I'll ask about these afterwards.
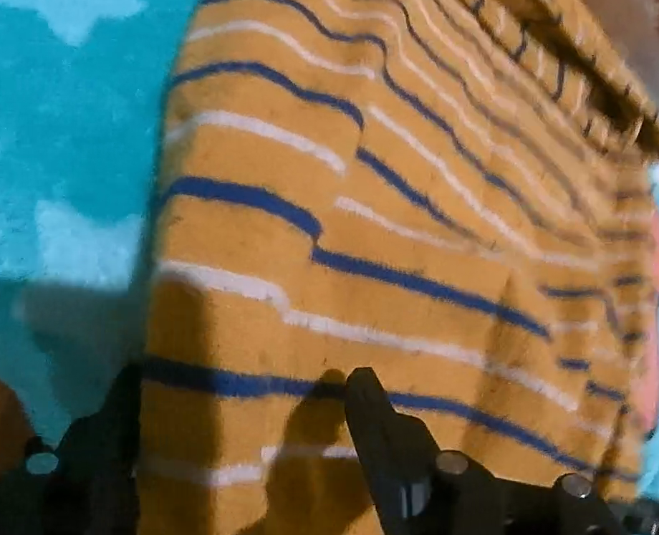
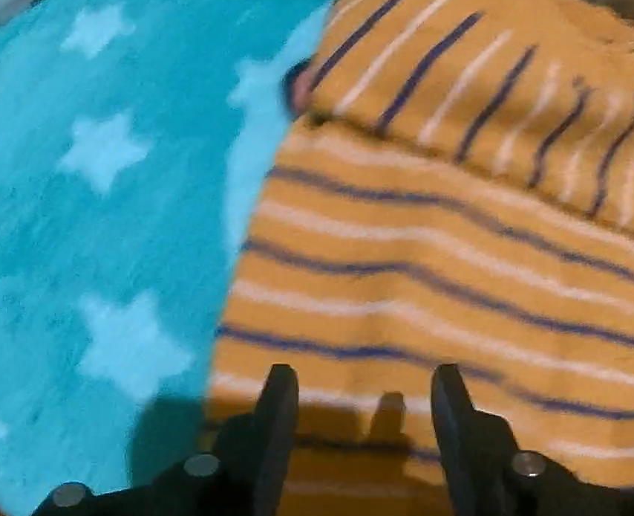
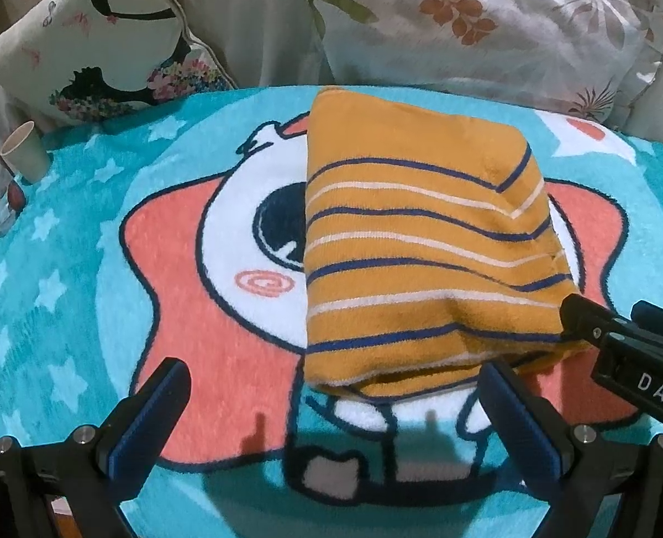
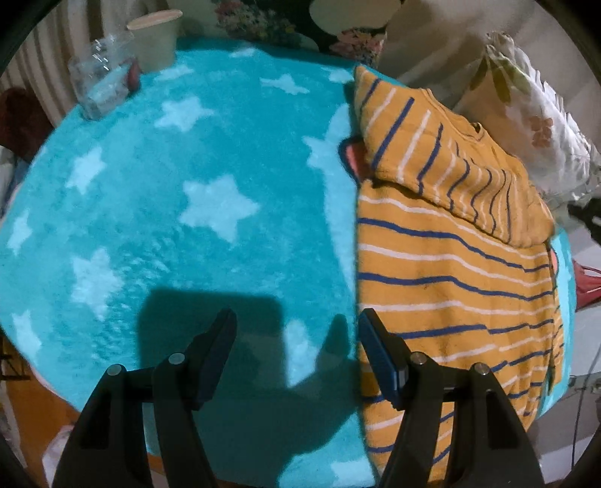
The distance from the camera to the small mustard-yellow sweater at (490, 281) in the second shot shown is 204 mm.
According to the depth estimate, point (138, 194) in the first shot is 116 mm from the camera.
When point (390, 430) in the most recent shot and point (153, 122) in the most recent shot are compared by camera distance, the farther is point (153, 122) in the most recent shot.
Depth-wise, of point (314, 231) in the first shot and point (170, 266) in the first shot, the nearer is point (170, 266) in the first shot.
